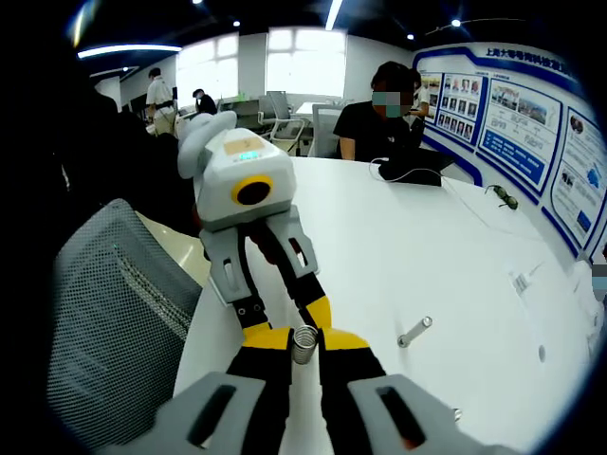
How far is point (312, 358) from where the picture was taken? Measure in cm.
The depth is 18.0cm.
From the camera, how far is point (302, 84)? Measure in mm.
It's roughly 3492mm from the lens.
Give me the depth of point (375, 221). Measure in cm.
36.9cm or so.
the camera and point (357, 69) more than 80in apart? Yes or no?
yes
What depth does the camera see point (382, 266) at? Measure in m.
Maybe 0.283m.
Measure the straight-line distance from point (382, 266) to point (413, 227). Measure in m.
approx 0.143m
